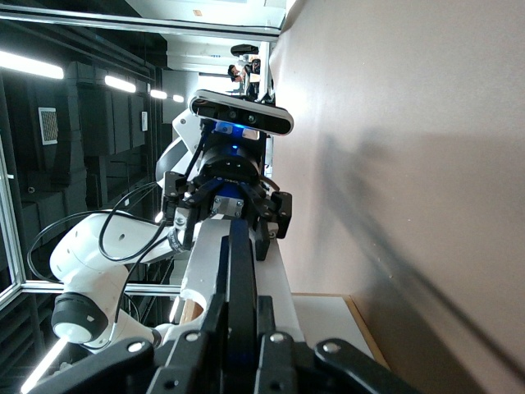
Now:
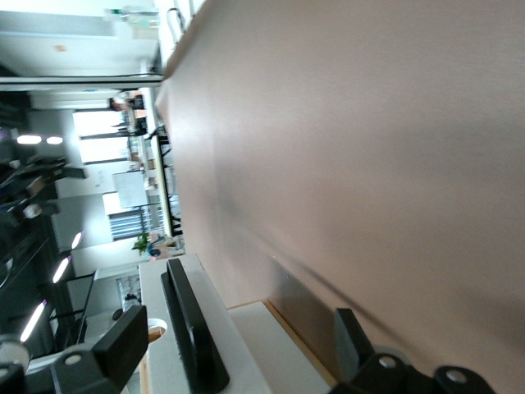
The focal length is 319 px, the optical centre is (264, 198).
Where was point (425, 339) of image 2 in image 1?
out of view
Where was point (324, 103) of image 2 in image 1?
out of view
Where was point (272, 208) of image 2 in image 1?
[388, 177]
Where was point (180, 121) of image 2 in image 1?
[290, 78]
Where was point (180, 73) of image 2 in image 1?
[300, 23]
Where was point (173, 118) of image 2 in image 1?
[283, 75]
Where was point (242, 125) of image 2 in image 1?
[368, 63]
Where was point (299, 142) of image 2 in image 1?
[471, 66]
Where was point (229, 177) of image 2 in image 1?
[333, 137]
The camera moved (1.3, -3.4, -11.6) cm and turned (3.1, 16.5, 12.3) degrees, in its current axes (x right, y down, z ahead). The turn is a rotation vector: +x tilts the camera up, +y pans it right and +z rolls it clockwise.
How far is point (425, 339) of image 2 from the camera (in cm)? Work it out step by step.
In image 1: out of view, so can't triangulate
Depth ≈ 23.3 cm
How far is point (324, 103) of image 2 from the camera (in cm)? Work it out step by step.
In image 1: out of view, so can't triangulate
Depth ≈ 30.6 cm
